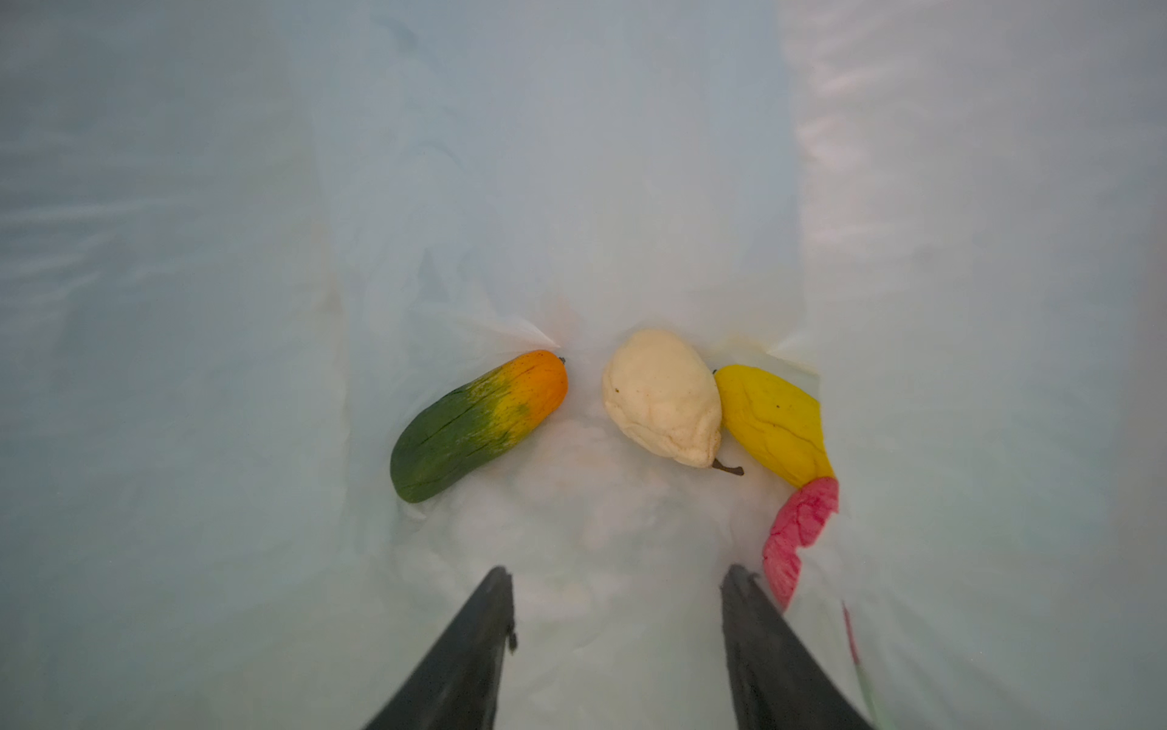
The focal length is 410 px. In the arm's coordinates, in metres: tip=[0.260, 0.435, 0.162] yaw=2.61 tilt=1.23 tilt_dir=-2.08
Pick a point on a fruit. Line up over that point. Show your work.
Fruit: pixel (488, 414)
Spot straight below the gripper: (635, 683)
Offset right in the picture ~ -0.086 m
Offset up in the picture ~ 0.126 m
Picture right, in the arm's axes = (cos(yaw), sin(yaw)) = (cos(2.61), sin(2.61)) = (-0.862, 0.507)
Picture up, in the arm's axes = (-sin(yaw), cos(yaw)) = (-0.507, -0.862)
Move = offset right * picture right + offset up * picture up = -0.086 * (-0.862, 0.507) + 0.126 * (-0.507, -0.862) = (0.010, -0.152) m
New position = tip + move = (0.260, 0.435) + (0.010, -0.152) = (0.270, 0.283) m
Distance to move = sqrt(0.010**2 + (-0.152)**2) = 0.152 m
Lined up before moving (within 0.02 m)? 0.152 >= 0.02, so no
